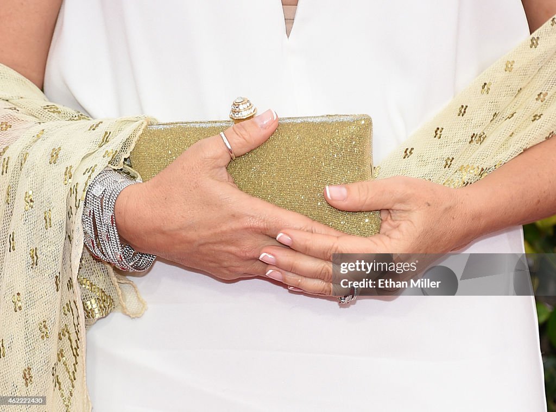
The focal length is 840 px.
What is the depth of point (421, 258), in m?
0.616
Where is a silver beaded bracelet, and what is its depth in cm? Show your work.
Position in the image: (106, 223)
Endpoints: (98, 174), (121, 269)
Span in the image = sqrt((121 - 98)^2 + (269 - 174)^2) = 98 px
Physical span ≈ 7.3 cm
Depth = focal length * physical span / span in the image = 840 * 7.3 / 98 = 62.6 cm
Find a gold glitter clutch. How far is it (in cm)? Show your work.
Position in the image: (282, 163)
Endpoints: (138, 141), (371, 177)
Span in the image = sqrt((371 - 138)^2 + (177 - 141)^2) = 236 px
Physical span ≈ 17.3 cm
Depth = focal length * physical span / span in the image = 840 * 17.3 / 236 = 61.6 cm
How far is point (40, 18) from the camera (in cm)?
67.5
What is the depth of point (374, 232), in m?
0.614
